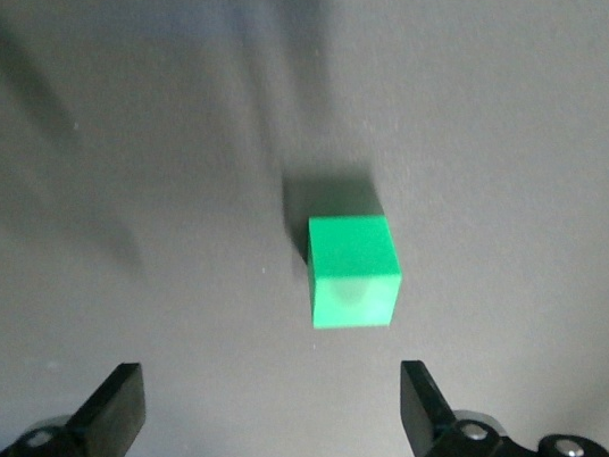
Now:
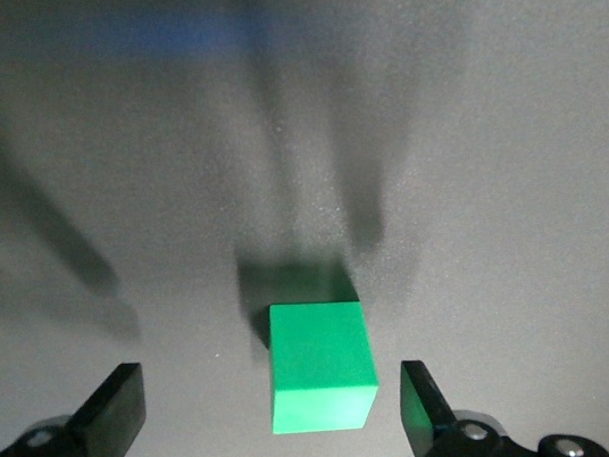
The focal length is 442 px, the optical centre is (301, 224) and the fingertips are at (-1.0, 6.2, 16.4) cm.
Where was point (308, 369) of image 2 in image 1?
[342, 262]
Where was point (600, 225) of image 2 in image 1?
[594, 139]
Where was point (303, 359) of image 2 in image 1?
[339, 257]
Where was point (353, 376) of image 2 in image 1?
[381, 268]
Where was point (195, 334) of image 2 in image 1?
[245, 250]
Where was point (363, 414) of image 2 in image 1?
[389, 308]
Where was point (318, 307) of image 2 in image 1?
[350, 219]
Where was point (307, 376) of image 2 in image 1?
[342, 269]
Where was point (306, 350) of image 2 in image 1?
[340, 251]
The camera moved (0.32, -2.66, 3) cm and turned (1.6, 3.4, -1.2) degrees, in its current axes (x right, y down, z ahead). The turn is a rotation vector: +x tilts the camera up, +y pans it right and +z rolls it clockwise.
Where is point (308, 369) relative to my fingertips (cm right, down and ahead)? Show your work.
In image 1: (342, 262)
Lens distortion: small
Corrected for the turn = (342, 262) rotated by (-1.6, -3.4, 1.2) degrees = (315, 275)
Shift in y = 275 − 369 = -94 px
Pixels from centre = 275 − 224 = 51 px
Depth = (focal length × move down − pixels from centre × move ahead) ÷ shift = (442 × (-2.66) − 51 × 3) ÷ (-94) = (-1175.72 − 153) ÷ (-94) = -1328.72 ÷ (-94) = 14.1 cm
Right of the camera = (x − centre x) × depth ÷ focal length = (308 − 301) × 14.1 ÷ 442 = 0.2 cm
Down from the camera = (y − centre y) × depth ÷ focal length = (369 − 224) × 14.1 ÷ 442 = 4.6 cm
Offset = (right, down, depth) − fingertips = (0.2, 4.6, 14.1) − (-1.0, 6.2, 16.4) = (1.2, -1.6, -2.3) cm
Between the fingers? maybe
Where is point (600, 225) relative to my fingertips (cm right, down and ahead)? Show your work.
In image 1: (594, 139)
Lens distortion: small
Corrected for the turn = (594, 139) rotated by (-1.6, -3.4, 1.2) degrees = (558, 160)
Shift in y = 160 − 225 = -65 px
Pixels from centre = 160 − 224 = -64 px
Depth = (focal length × move down − pixels from centre × move ahead) ÷ shift = (442 × (-2.66) − (-64) × 3) ÷ (-65) = (-1175.72 − (-192)) ÷ (-65) = -983.72 ÷ (-65) = 15.1 cm
Right of the camera = (x − centre x) × depth ÷ focal length = (600 − 301) × 15.1 ÷ 442 = 10.2 cm
Down from the camera = (y − centre y) × depth ÷ focal length = (225 − 224) × 15.1 ÷ 442 = 0.0 cm
Offset = (right, down, depth) − fingertips = (10.2, 0.0, 15.1) − (-1.0, 6.2, 16.4) = (11.2, -6.2, -1.3) cm
Between the fingers? no
